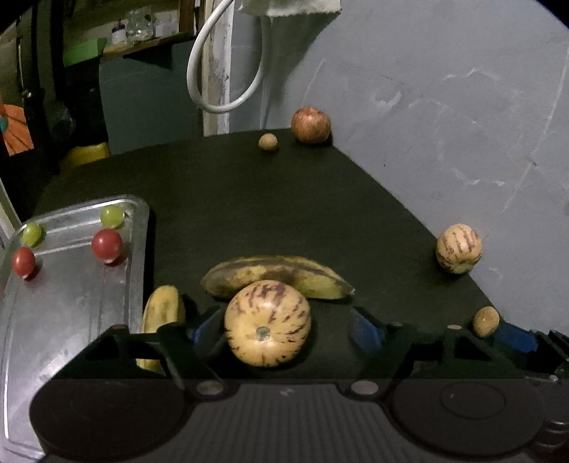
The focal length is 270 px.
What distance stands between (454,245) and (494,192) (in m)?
0.075

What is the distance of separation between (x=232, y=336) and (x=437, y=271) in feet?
0.726

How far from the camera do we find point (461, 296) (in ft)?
0.749

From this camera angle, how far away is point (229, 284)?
18.2 cm

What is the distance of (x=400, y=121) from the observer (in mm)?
290

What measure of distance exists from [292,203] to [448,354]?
0.246m

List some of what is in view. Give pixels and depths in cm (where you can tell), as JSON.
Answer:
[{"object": "apple", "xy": [310, 125], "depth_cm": 37.7}, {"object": "small brown fruit", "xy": [267, 141], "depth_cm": 36.3}, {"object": "metal tray", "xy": [71, 320], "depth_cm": 16.1}, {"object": "spotted banana", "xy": [277, 276]}]

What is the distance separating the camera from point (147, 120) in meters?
0.856

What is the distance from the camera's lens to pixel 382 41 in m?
0.258

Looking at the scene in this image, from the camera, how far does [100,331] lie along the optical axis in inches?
6.37

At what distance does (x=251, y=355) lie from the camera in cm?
14.2

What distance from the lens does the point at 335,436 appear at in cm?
4.2

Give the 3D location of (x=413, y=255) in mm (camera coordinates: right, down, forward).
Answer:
(135, 10, 262)

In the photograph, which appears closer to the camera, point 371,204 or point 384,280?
point 384,280

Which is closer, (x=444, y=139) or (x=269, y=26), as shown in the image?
(x=444, y=139)

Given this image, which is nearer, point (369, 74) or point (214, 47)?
point (369, 74)

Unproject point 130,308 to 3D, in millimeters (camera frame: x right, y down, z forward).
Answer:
(-117, 46, 168)

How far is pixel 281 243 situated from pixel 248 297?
0.355ft
